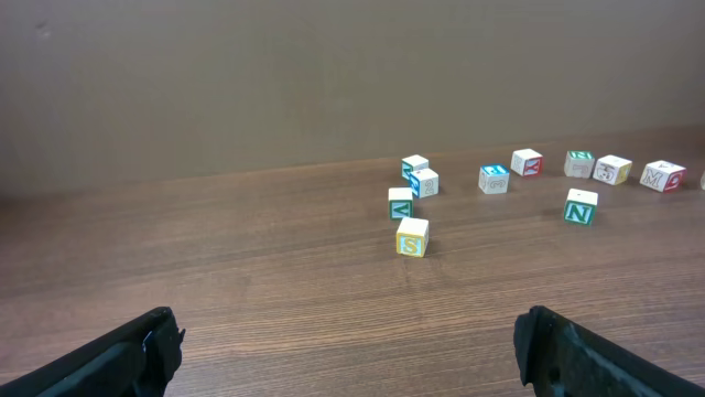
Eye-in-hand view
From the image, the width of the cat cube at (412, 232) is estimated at three centimetres.
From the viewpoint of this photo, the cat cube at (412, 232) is thirty-eight centimetres away.
